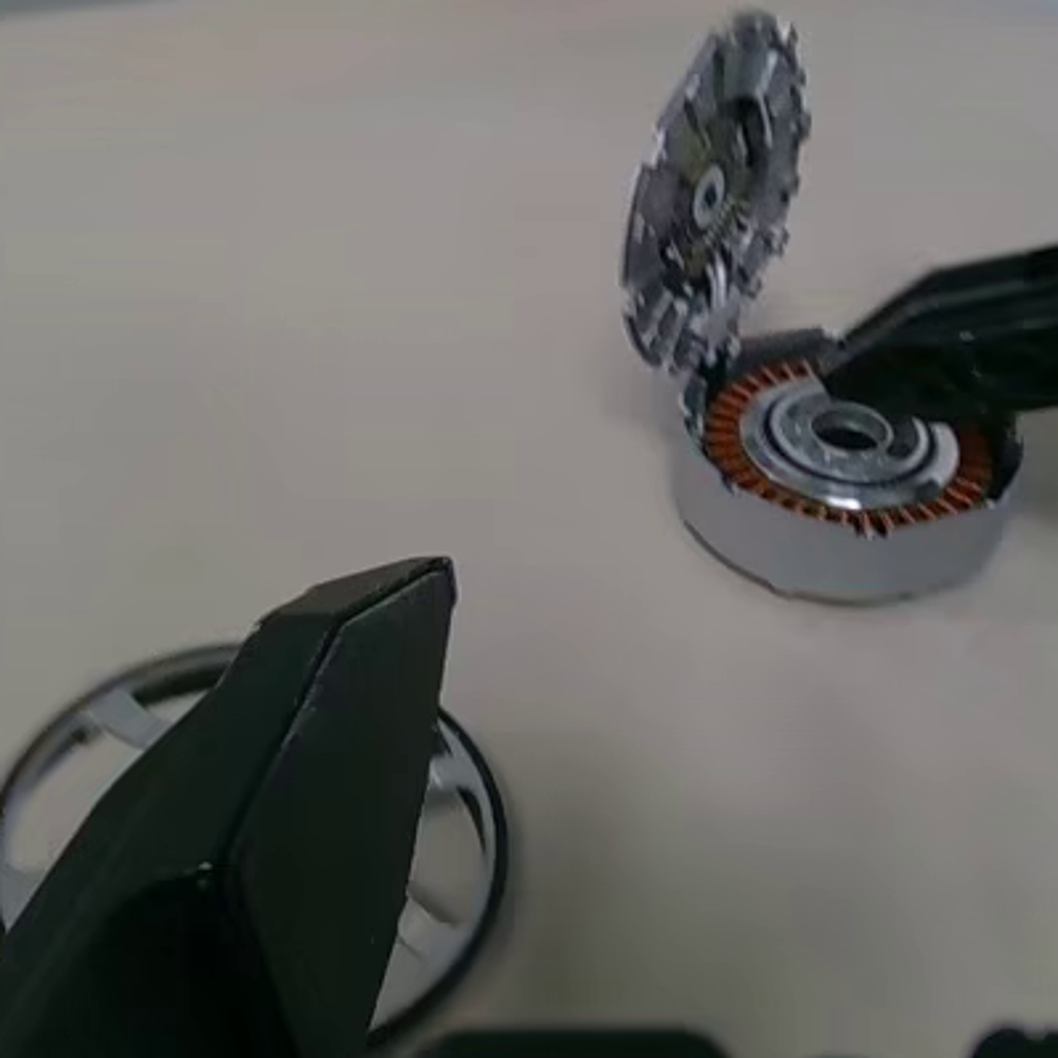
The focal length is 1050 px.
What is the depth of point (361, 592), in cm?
8.6
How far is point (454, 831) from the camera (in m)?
0.18
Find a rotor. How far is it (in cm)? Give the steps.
Location: (719, 192)
Edges: (650, 365), (784, 25)
Span in pixels = sqrt((784 - 650)**2 + (365 - 25)**2) = 365 px
Actual span ~ 8.4 cm
Depth = focal length * actual span / span in pixels = 1050 * 8.4 / 365 = 24.2 cm
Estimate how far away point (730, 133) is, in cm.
24.3
